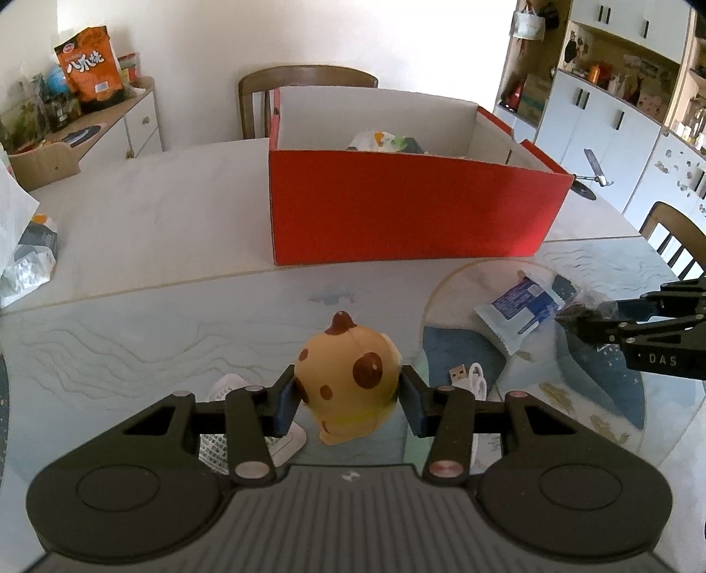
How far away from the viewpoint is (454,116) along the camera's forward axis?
39.0cm

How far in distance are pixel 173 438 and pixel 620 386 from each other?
334 millimetres

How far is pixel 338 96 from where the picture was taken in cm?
35.5

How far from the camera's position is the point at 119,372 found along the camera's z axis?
19.5 cm

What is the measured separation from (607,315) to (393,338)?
6.67 inches

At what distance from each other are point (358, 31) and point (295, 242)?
39.27 inches

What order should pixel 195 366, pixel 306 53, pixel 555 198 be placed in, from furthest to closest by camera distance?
pixel 306 53 > pixel 555 198 > pixel 195 366

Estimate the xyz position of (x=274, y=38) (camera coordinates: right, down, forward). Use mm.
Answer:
(-237, -802, 790)

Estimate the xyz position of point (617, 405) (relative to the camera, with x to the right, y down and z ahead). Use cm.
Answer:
(23.7, 9.9, 20.6)

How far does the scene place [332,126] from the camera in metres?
0.383

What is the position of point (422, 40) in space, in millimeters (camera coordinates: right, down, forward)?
(254, -888, 886)

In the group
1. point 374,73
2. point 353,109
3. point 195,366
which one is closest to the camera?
point 195,366

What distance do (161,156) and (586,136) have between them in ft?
8.158

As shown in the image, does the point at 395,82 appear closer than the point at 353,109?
No

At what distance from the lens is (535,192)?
0.844 feet

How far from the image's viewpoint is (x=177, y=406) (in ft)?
0.265

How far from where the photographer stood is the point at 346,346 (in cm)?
11.7

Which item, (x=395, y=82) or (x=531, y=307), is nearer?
(x=531, y=307)

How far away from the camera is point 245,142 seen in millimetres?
460

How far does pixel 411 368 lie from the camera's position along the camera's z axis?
0.127m

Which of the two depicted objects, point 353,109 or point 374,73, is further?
point 374,73

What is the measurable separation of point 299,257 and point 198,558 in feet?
0.835

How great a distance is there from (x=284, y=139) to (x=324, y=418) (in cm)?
36.5
